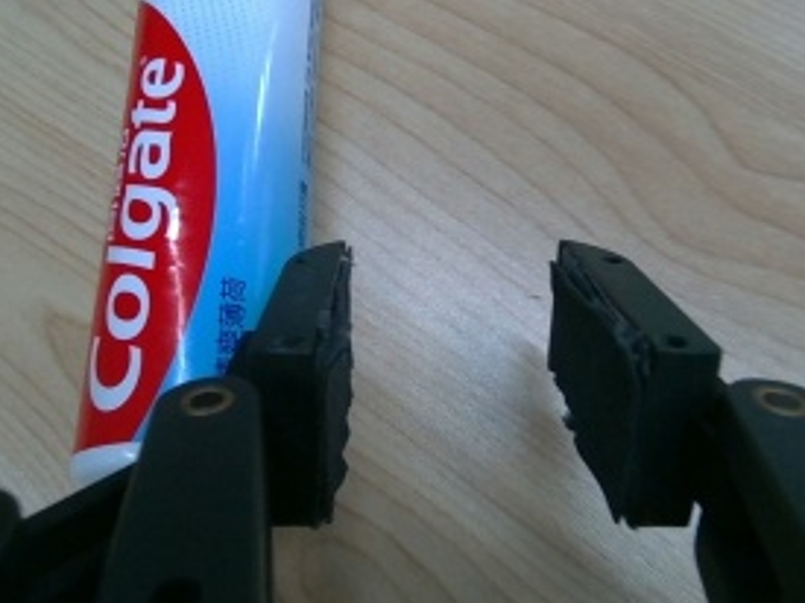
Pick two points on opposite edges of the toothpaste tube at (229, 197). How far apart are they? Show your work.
Actual size ~ 3.5 cm
Opposite edges: (117, 182), (305, 208)
Apparent size = sqrt((305 - 117)**2 + (208 - 182)**2) = 190 px
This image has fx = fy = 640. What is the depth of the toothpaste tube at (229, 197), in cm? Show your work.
Depth = focal length * actual size / apparent size = 640 * 3.5 / 190 = 11.8 cm
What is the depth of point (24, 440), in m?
0.135
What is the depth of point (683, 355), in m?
0.070
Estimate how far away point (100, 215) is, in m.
0.154
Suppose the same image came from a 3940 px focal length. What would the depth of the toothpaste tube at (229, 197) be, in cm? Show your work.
Depth = focal length * actual size / apparent size = 3940 * 3.5 / 190 = 72.6 cm
